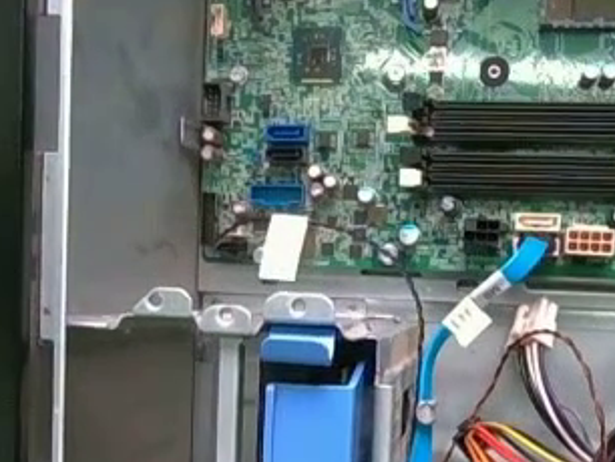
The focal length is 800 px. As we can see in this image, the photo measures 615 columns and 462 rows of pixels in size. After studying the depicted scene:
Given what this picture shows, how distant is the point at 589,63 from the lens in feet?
1.040

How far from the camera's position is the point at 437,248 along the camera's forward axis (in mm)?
325

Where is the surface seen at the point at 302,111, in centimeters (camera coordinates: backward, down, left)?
(-34.1, -4.9, 0.2)

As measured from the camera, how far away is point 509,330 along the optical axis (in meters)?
0.325

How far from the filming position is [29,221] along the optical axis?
0.193 metres

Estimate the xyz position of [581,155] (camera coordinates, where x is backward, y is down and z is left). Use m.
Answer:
(-0.311, -0.029, -0.107)

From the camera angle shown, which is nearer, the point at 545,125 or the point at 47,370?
the point at 47,370

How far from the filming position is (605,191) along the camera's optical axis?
306 mm

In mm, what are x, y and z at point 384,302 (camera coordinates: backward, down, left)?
(-339, 31, -33)

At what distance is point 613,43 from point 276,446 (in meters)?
0.220

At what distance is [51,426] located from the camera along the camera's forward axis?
19.3 cm

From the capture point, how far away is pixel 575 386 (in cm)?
31.7

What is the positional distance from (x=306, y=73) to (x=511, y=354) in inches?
5.70

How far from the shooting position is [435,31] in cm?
33.0

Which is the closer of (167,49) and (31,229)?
(31,229)

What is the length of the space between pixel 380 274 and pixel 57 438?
6.82 inches

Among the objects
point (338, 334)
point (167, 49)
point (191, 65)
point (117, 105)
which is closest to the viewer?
point (338, 334)

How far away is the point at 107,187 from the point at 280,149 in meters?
0.086

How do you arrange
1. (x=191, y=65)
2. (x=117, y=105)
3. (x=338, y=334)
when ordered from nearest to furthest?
(x=338, y=334) < (x=117, y=105) < (x=191, y=65)

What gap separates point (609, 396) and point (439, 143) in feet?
0.410

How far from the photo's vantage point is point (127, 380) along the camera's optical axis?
286 mm

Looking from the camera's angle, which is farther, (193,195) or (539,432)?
(193,195)

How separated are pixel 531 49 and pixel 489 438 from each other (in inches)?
6.14
